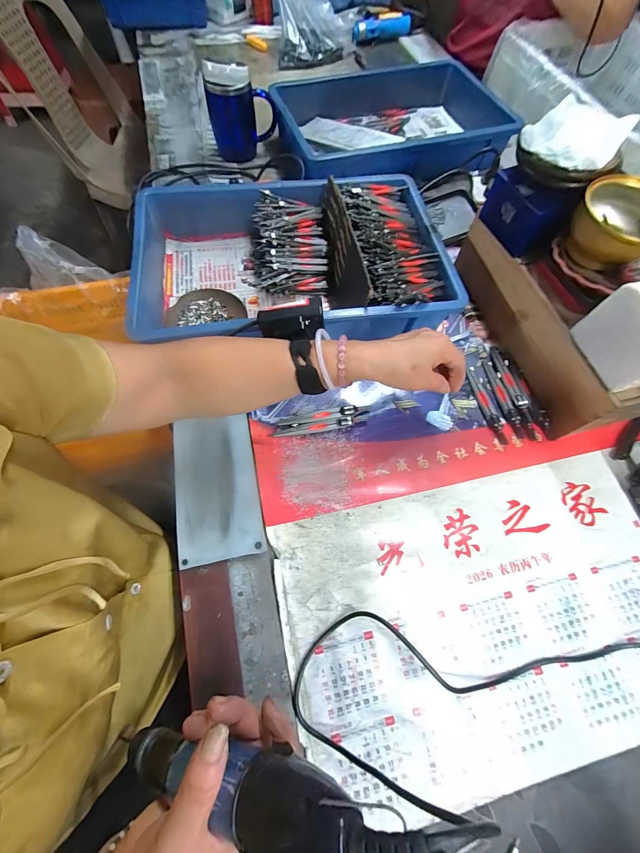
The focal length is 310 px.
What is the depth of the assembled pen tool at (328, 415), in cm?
42.0
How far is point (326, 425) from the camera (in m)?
0.407
